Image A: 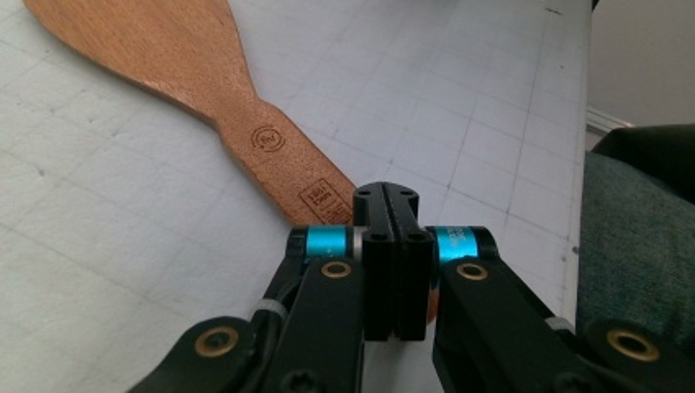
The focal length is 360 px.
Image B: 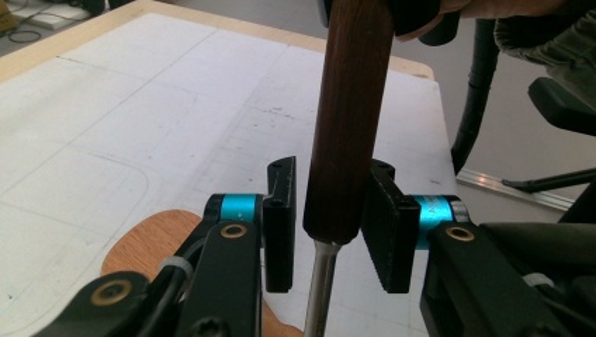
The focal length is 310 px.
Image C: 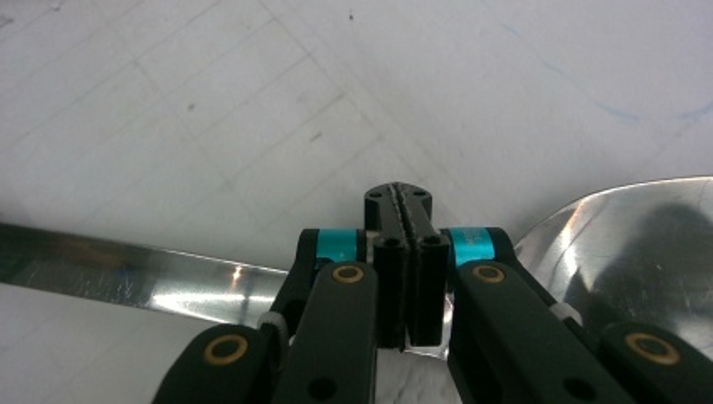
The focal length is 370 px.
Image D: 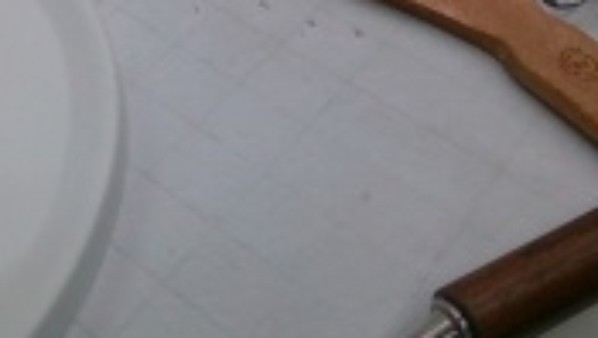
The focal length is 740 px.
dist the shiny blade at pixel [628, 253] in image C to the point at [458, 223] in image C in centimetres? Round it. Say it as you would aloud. Four centimetres.
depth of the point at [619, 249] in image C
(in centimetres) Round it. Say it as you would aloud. Nine centimetres.
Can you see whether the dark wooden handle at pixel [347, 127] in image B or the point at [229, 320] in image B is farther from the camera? The dark wooden handle at pixel [347, 127] in image B.
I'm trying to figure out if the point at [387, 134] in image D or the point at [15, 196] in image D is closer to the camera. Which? The point at [15, 196] in image D.
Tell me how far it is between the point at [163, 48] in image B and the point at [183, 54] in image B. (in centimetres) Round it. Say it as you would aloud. Three centimetres.
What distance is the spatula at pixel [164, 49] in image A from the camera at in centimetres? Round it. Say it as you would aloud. Fifteen centimetres.
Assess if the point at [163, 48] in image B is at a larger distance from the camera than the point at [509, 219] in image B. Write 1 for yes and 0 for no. 0
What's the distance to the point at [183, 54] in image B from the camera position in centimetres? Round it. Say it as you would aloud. Forty-four centimetres.
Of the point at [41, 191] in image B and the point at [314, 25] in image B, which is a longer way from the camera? The point at [314, 25] in image B.
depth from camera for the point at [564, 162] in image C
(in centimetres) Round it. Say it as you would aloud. Eleven centimetres.
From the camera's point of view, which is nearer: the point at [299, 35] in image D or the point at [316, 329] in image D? The point at [316, 329] in image D.
